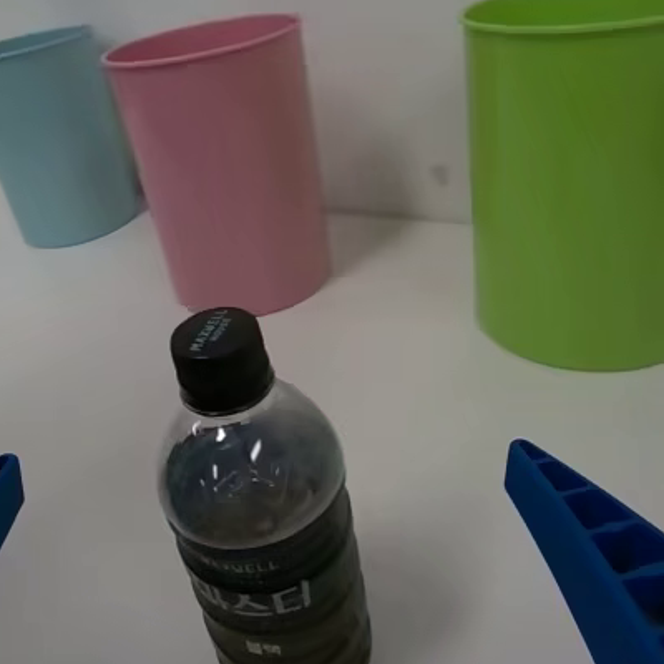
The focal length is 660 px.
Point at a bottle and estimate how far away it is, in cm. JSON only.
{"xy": [259, 523], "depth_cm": 21.2}
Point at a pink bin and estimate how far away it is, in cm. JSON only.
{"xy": [223, 161], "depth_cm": 49.6}
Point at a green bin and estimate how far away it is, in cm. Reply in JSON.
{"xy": [571, 191], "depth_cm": 37.8}
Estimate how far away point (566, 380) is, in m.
0.425
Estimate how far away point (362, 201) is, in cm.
70.1
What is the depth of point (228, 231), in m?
0.525
